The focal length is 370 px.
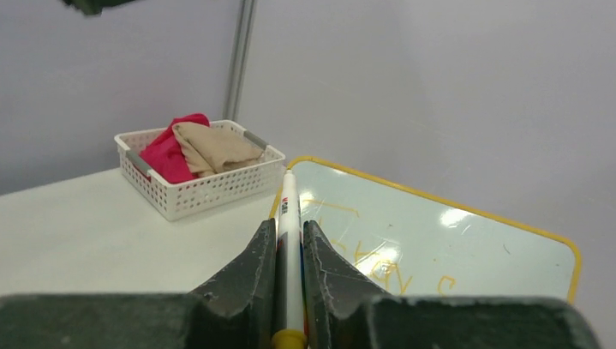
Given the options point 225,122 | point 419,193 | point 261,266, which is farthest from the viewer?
point 225,122

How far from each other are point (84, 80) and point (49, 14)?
124 mm

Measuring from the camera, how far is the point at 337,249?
0.431 m

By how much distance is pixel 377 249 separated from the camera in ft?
1.411

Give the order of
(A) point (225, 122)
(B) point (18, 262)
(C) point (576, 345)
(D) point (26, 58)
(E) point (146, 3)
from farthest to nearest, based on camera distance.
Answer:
1. (A) point (225, 122)
2. (E) point (146, 3)
3. (D) point (26, 58)
4. (B) point (18, 262)
5. (C) point (576, 345)

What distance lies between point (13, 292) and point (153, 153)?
33.7 centimetres

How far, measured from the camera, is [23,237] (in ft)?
1.762

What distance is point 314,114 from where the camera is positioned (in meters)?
0.878

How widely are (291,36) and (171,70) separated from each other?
0.283 meters

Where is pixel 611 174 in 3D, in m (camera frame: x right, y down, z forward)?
(0.474, 0.000, 0.591)

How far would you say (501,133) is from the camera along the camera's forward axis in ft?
2.181

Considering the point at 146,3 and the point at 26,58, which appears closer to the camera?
the point at 26,58

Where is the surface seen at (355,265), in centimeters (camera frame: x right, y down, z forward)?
(5.5, 10.5, 42.7)

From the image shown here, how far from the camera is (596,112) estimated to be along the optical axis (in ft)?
1.918

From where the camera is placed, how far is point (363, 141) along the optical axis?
822 millimetres

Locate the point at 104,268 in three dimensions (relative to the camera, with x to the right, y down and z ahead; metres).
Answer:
(-0.298, 0.138, 0.524)

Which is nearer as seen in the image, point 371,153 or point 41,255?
point 41,255

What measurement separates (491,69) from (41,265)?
0.772 meters

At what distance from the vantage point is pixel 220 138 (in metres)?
0.784

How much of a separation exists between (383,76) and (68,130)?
0.630 m

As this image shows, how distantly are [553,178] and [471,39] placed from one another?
0.275 metres

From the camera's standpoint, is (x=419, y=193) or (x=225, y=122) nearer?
(x=419, y=193)

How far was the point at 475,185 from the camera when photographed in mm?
711
